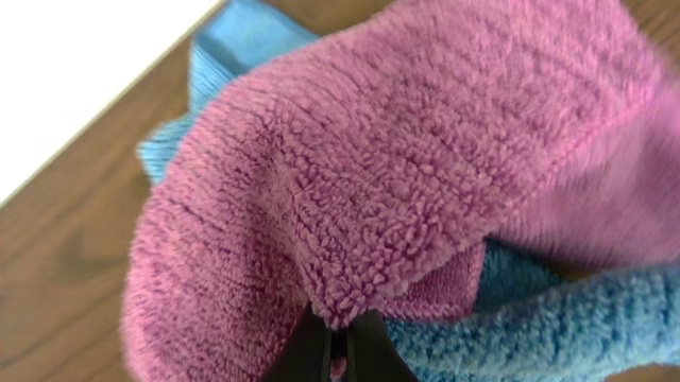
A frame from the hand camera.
Operator: The spot at (18,247) from the spot at (43,356), distance (centimetres)?
Robot: 7.8
Operator: how far away is the spot at (370,348) from the camera in this shot
Report lengths in centimetres.
Robot: 6.2
Operator: Tell me the distance from the camera to the spot at (43,356). Report lengths in centimetres.
Robot: 21.5
Operator: How much distance separates the camera from the spot at (75,167) (centimetres)?
Robot: 23.8
